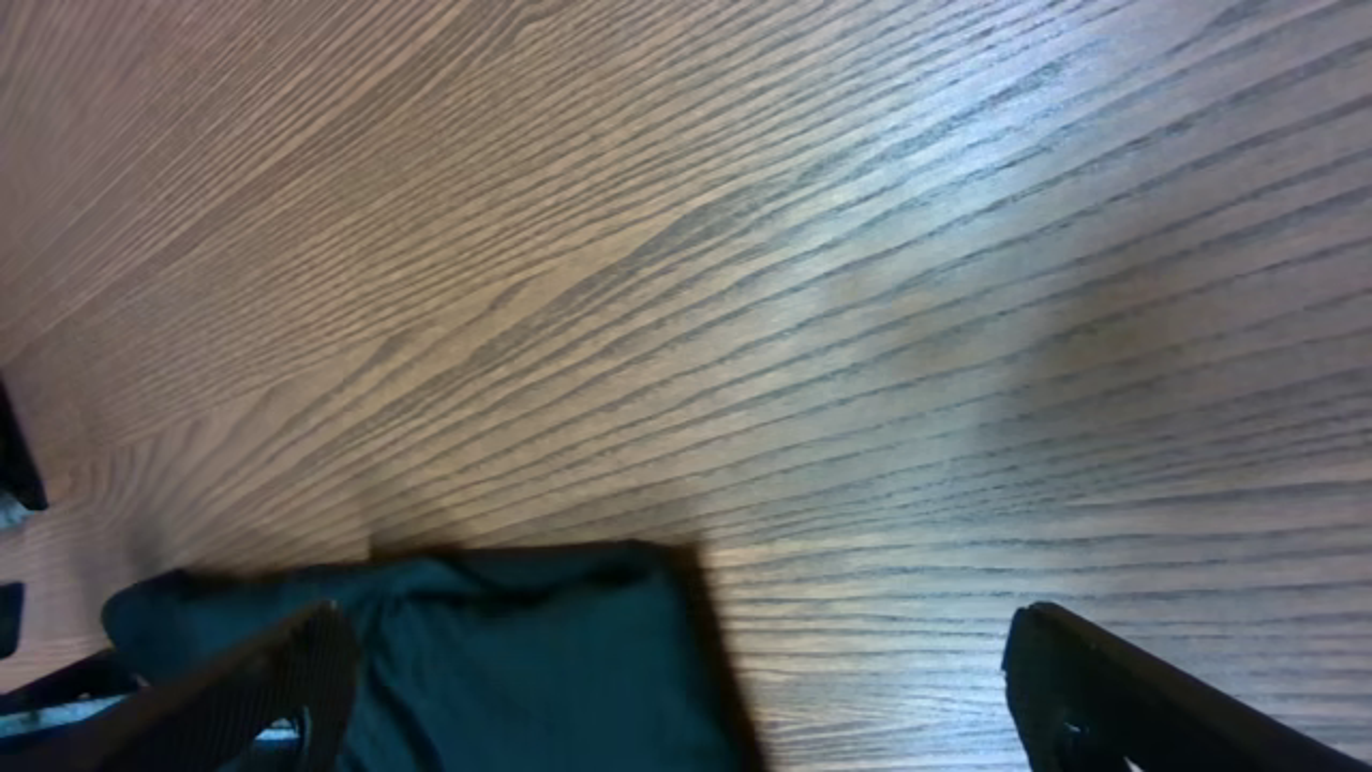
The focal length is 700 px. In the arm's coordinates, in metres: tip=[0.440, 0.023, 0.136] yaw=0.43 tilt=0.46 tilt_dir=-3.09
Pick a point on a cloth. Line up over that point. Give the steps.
Cloth: at (541, 672)
Spot straight below the gripper: (872, 388)
Gap right in the picture ~ -0.125 m
Gap up in the picture ~ -0.135 m
Picture right, in the arm's axes = (cos(yaw), sin(yaw)) = (cos(0.43), sin(0.43)) = (0.909, 0.417)
Picture up, in the arm's axes = (-sin(yaw), cos(yaw)) = (-0.417, 0.909)
Move = gap right * picture right + gap up * picture up = -0.125 * (0.909, 0.417) + (-0.135) * (-0.417, 0.909) = (-0.057, -0.175) m
New position = tip + move = (0.440, 0.023) + (-0.057, -0.175) = (0.383, -0.152) m
Length of the move = sqrt((-0.057)**2 + (-0.175)**2) = 0.184 m
Already lined up (within 0.02 m)? 0.184 >= 0.02, so no
